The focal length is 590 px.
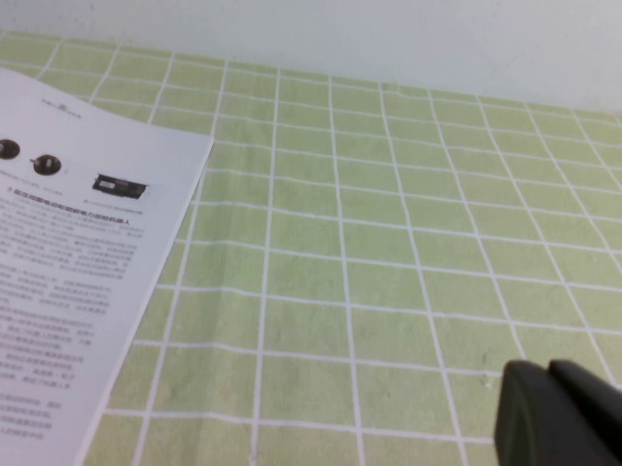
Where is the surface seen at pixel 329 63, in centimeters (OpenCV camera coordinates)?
(2.0, -17.1, 55.5)

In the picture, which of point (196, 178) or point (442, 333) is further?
point (196, 178)

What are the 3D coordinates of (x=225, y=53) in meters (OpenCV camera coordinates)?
(-0.077, -0.178, 0.547)

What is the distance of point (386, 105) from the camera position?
53.9 centimetres

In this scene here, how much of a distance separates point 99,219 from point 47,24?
27.2 cm

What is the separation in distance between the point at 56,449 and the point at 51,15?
41.7cm

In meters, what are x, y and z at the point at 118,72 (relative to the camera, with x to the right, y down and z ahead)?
(-0.161, -0.146, 0.500)

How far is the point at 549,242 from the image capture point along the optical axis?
16.51 inches

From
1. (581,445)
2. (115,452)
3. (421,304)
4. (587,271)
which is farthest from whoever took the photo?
(587,271)

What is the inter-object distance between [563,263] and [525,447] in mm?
333

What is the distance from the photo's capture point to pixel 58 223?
1.138 feet

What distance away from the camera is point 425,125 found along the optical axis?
521 millimetres

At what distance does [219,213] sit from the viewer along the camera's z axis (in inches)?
14.97

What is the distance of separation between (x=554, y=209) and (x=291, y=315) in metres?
0.24

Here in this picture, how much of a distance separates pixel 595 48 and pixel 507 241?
0.26 metres

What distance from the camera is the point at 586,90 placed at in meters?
0.58

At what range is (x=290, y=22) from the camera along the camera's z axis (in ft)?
1.73

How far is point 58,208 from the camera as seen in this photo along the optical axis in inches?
14.06

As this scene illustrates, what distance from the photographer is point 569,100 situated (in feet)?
1.94

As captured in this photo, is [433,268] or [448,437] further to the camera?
[433,268]

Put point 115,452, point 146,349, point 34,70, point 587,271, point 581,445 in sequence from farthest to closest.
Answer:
point 34,70
point 587,271
point 146,349
point 115,452
point 581,445

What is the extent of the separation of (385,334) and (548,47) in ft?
1.21

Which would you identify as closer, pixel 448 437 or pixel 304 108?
pixel 448 437
